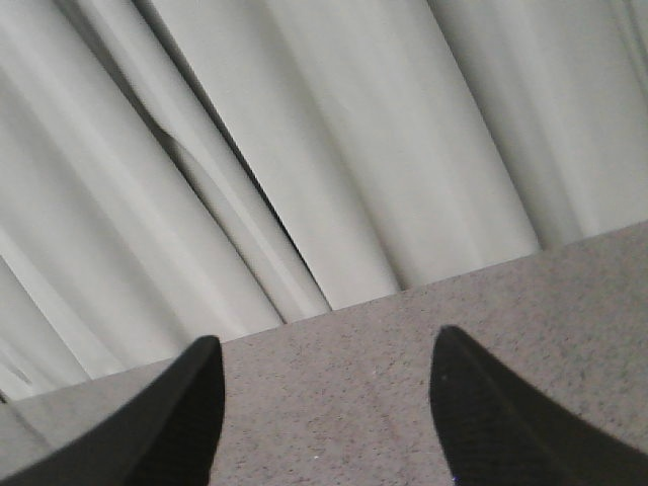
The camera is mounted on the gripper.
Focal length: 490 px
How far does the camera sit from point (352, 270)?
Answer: Roughly 0.614 meters.
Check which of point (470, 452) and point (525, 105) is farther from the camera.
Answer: Point (525, 105).
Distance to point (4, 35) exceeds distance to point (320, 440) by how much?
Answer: Roughly 0.112 meters.
